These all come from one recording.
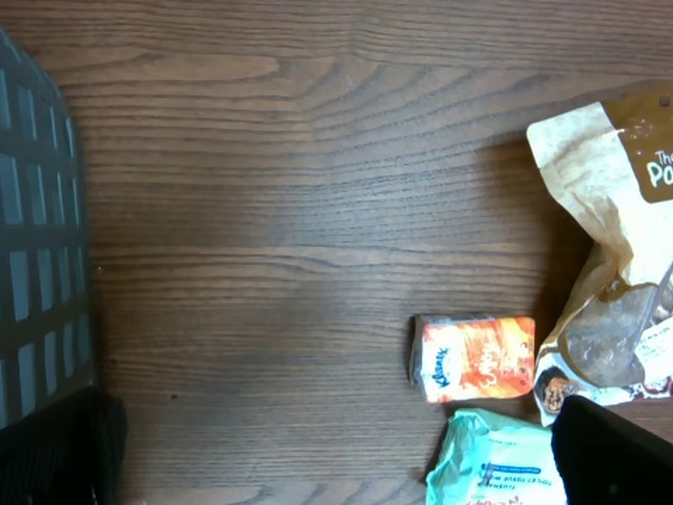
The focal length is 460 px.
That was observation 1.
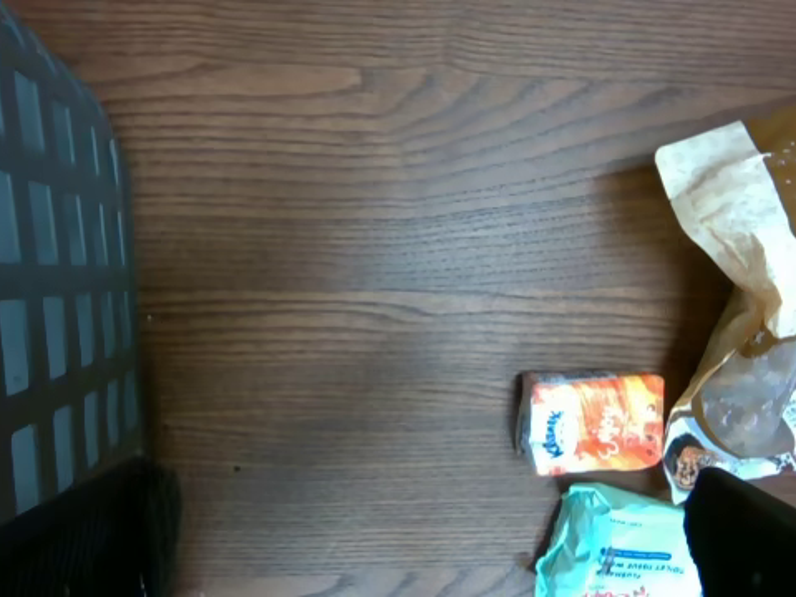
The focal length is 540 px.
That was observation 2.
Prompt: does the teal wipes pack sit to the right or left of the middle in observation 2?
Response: Right.

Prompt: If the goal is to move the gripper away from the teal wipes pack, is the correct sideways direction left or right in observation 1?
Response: Left.

